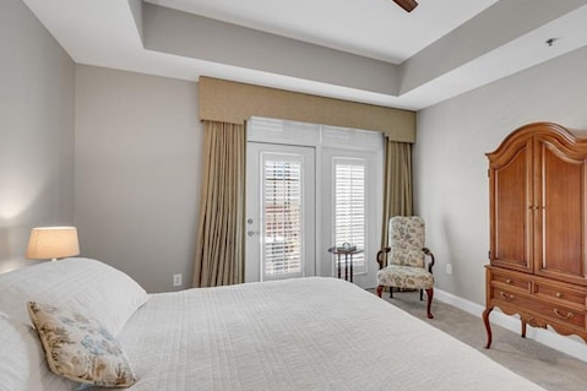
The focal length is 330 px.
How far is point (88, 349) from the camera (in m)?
1.050
